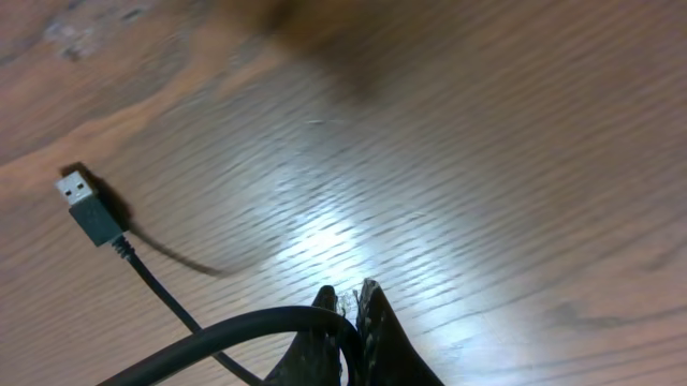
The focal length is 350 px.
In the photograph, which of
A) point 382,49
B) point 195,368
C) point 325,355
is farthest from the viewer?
point 195,368

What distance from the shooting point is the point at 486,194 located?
6.43 inches

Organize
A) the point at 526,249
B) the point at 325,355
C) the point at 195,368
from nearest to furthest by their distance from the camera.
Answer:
1. the point at 325,355
2. the point at 526,249
3. the point at 195,368

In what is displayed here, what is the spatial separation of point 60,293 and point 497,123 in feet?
0.77

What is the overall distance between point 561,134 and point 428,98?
0.06m

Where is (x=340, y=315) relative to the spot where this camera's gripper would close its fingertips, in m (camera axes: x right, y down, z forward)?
(0.000, -0.006, -0.016)

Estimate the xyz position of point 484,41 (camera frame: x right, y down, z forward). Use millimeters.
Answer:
(56, -58, 134)

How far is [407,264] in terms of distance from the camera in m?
0.18

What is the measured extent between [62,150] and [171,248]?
6.3cm

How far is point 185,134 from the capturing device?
0.15 meters

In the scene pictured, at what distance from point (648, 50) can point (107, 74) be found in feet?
0.70

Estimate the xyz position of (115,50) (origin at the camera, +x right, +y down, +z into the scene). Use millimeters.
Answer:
(-87, -54, 133)

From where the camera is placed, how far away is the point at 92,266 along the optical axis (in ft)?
0.58

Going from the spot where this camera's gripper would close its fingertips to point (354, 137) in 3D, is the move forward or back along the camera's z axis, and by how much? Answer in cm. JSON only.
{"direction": "forward", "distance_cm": 5.5}

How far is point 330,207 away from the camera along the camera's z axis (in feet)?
0.54

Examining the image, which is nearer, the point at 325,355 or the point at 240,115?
the point at 325,355

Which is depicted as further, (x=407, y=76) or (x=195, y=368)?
(x=195, y=368)

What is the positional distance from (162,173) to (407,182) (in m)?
0.11

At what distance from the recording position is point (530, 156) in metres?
0.16

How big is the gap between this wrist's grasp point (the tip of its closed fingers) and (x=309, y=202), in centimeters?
7.6

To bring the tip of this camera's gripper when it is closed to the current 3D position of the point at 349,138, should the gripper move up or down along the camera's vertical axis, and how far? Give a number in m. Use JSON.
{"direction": "up", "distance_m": 0.057}

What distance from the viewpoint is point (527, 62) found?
0.14 meters

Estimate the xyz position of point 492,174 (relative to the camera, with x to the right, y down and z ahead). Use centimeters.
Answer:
(7.0, -0.8, 15.9)

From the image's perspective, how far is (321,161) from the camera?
154mm

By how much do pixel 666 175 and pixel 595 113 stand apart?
52 millimetres

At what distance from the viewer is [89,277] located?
0.588 ft

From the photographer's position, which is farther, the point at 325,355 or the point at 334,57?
the point at 334,57
